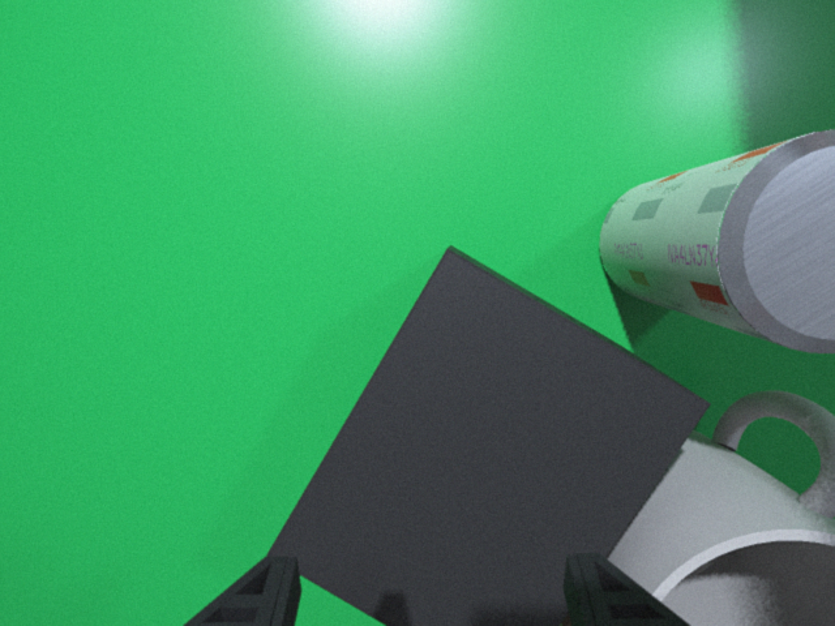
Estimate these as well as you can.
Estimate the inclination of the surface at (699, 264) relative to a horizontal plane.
approx. 90°
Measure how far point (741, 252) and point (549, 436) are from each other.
approx. 0.08 meters
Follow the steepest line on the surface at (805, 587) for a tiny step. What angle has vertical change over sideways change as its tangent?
approx. 88°
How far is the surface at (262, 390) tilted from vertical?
approx. 90°
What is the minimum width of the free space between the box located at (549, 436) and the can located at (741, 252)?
approx. 0.02 meters
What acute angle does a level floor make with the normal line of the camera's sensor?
approx. 82°
